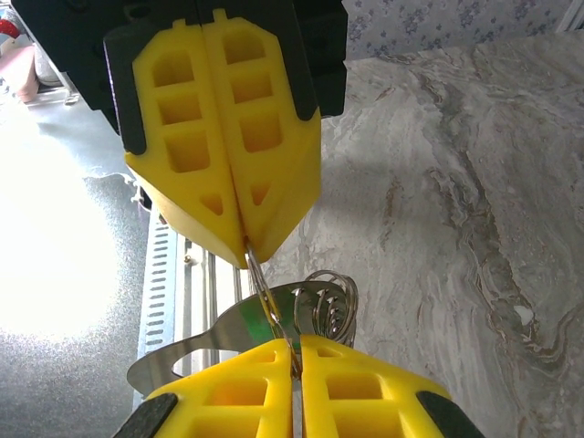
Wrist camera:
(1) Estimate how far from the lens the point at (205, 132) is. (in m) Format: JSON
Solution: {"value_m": 0.09}
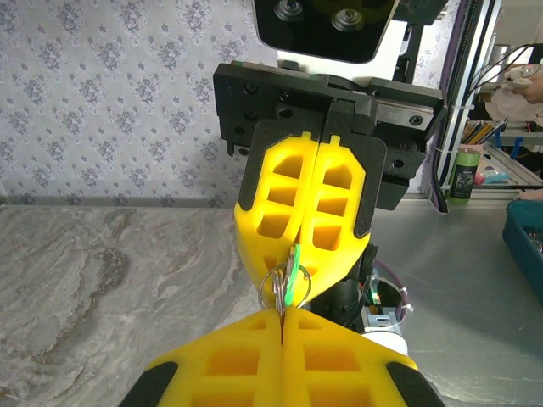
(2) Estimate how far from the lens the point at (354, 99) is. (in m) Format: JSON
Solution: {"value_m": 0.13}
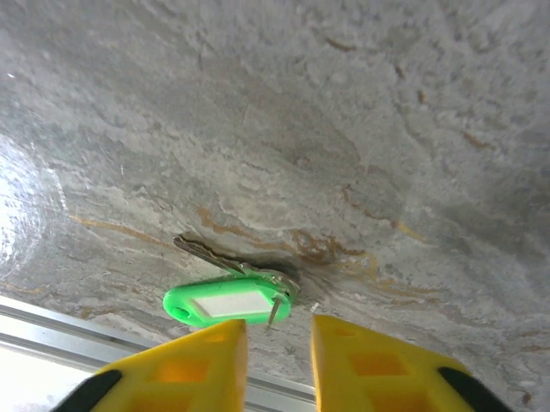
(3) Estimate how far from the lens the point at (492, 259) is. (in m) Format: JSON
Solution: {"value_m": 0.09}
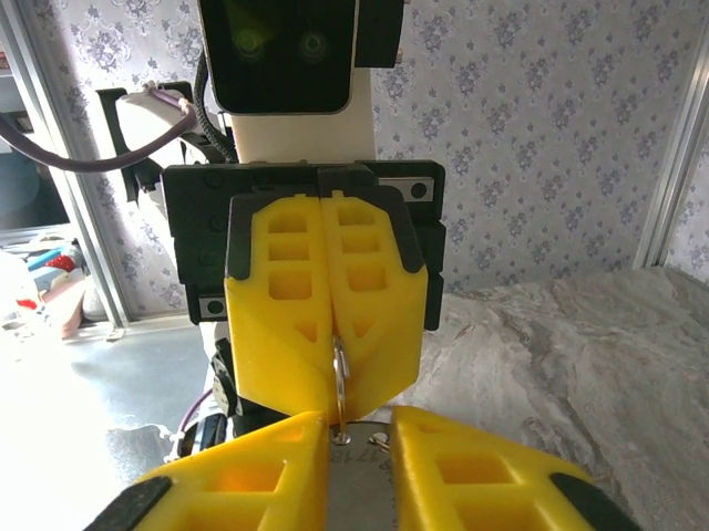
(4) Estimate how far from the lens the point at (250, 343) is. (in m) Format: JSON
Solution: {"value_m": 0.10}
